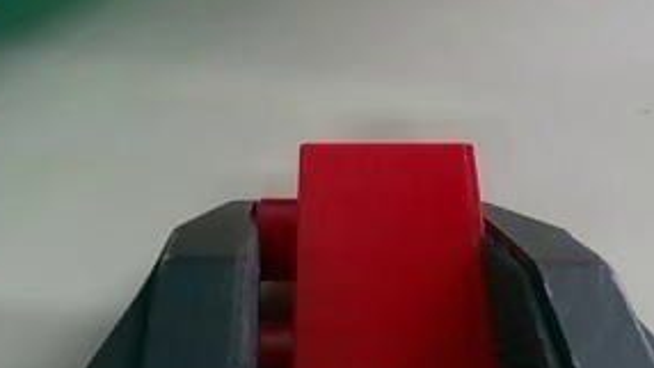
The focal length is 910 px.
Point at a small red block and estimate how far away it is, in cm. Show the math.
Position in the image: (389, 305)
Opposite edges: (293, 307), (488, 307)
Apparent size = 488 − 293 = 195 px
Physical size ≈ 1.7 cm
Distance from the camera = focal length × physical size ÷ apparent size = 910 × 1.7 ÷ 195 = 7.9 cm
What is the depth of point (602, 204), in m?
0.12
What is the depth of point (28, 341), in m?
0.10
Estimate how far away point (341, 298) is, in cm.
8.2
